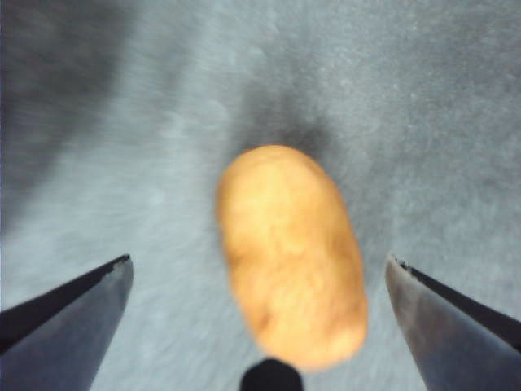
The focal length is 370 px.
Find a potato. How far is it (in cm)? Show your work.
Location: (290, 252)
Edges: (268, 145), (317, 370)
Size in pixels = sqrt((317 - 268)^2 + (370 - 145)^2) = 230 px
Physical size ≈ 9.3 cm
Depth = focal length * physical size / size in pixels = 370 * 9.3 / 230 = 15.0 cm
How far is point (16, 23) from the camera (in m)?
0.192
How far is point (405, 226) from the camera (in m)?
0.190
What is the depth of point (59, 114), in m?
0.192
